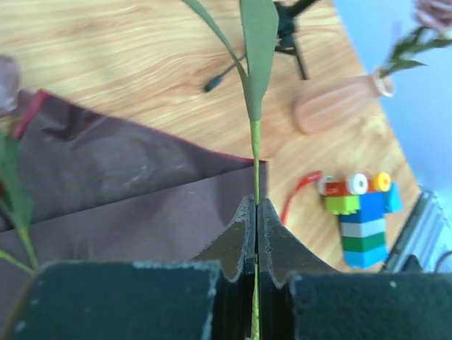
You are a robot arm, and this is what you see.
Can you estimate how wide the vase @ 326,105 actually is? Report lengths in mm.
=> 48 mm
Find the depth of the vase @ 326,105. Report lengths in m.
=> 0.396 m
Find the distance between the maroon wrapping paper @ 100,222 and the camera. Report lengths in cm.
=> 23.3 cm
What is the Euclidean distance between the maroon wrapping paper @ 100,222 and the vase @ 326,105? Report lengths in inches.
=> 11.2 in
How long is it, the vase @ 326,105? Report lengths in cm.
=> 12.9 cm
